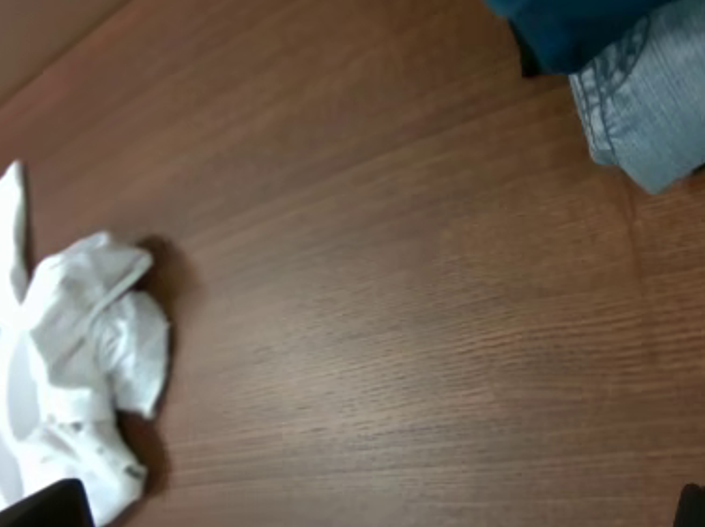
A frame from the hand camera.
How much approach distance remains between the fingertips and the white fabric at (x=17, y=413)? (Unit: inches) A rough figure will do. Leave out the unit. 11
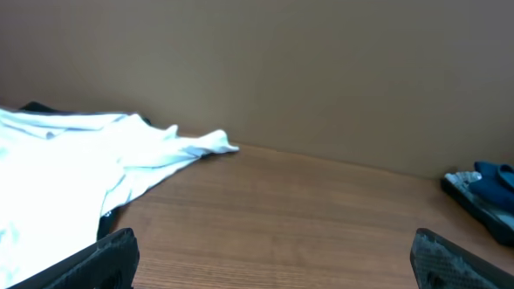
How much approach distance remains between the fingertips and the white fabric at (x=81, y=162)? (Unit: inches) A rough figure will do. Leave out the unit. 11
